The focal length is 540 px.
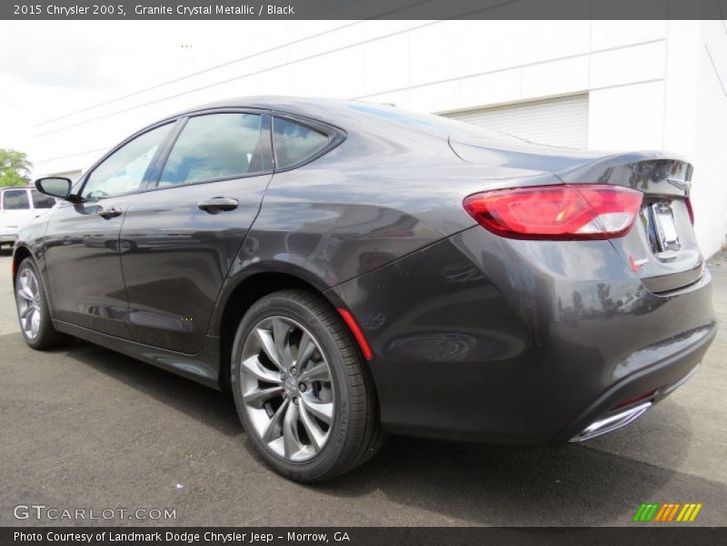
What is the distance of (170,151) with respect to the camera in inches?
119

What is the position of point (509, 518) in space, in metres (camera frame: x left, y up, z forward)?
(-0.53, -0.90, 1.96)

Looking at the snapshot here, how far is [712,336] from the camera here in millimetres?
2166

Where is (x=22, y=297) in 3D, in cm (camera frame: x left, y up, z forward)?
(274, -19, 430)

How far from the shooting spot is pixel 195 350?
258 centimetres

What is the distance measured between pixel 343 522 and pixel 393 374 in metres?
0.59

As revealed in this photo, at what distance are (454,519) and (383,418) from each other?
464mm

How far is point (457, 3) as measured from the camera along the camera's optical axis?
12.2 metres

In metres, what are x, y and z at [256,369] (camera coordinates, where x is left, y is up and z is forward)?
(0.46, -0.41, 2.29)

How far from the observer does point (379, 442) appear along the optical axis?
2.06m

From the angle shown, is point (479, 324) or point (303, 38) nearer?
point (479, 324)

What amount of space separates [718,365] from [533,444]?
296cm

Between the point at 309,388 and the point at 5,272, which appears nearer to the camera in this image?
the point at 309,388

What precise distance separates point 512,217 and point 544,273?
0.20 meters

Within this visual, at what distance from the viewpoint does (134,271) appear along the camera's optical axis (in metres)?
2.90

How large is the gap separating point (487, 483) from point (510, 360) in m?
0.82

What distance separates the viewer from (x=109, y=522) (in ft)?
6.40

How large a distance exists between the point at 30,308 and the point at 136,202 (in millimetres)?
1943

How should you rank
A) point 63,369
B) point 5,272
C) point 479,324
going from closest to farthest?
point 479,324 → point 63,369 → point 5,272

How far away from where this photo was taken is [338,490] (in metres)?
2.16

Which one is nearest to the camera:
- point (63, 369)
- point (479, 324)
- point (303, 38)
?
point (479, 324)

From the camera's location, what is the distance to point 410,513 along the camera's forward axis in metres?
1.99

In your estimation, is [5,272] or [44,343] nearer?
[44,343]
